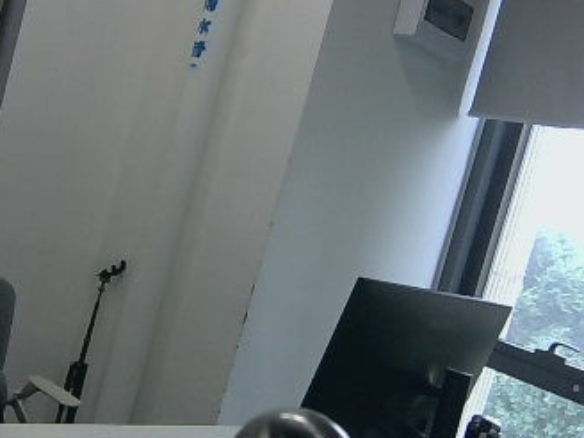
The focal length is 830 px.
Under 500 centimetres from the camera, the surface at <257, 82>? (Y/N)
Y
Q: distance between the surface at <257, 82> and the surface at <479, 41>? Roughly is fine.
Looks like 92 centimetres.
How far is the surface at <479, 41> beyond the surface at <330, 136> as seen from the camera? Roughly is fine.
Roughly 45 centimetres farther from the camera.
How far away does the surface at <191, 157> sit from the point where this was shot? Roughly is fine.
275 centimetres or so.
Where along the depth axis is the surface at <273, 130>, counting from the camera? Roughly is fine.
I'd estimate 260 centimetres.
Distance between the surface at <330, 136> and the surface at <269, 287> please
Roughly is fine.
It's about 52 centimetres.
